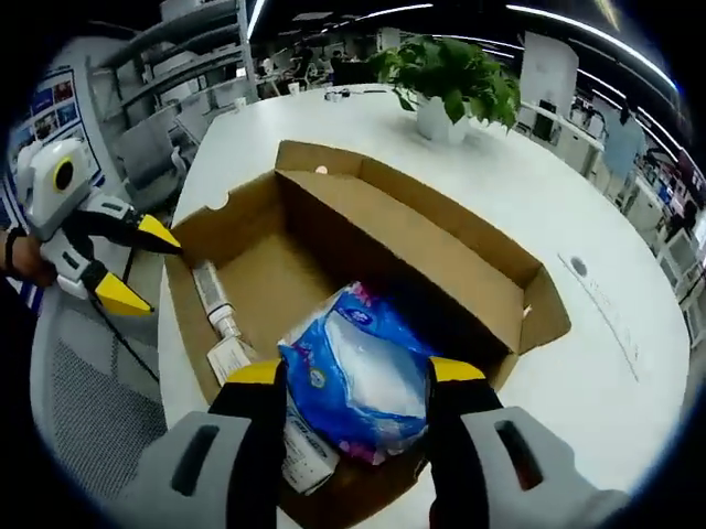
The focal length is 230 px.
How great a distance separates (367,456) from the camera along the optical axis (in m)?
0.12

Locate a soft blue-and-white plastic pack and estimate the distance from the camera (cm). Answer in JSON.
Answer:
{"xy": [353, 380], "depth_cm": 13.8}

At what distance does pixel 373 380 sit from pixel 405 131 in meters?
0.62

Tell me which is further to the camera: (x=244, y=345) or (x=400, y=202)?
(x=400, y=202)

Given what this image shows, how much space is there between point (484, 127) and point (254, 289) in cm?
88.8

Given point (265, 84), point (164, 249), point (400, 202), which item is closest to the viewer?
point (164, 249)

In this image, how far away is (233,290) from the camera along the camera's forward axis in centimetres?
24.5

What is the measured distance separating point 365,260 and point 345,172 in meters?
0.20

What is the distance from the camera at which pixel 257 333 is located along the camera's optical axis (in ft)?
0.69

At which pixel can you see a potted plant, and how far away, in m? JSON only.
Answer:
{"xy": [452, 77], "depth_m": 0.338}

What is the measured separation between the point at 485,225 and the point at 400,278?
15.4 centimetres

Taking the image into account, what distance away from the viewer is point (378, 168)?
33.1cm

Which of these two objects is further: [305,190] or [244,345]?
[305,190]

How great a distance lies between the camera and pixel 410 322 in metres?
0.16

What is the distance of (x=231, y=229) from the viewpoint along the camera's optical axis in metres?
0.25

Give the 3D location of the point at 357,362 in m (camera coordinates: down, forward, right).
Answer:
(0.068, 0.146, 0.003)

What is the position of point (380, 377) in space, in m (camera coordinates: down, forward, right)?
(0.077, 0.139, 0.017)

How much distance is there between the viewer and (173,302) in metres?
0.14

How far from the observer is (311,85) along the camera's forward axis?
3821 mm

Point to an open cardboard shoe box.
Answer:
[409, 227]
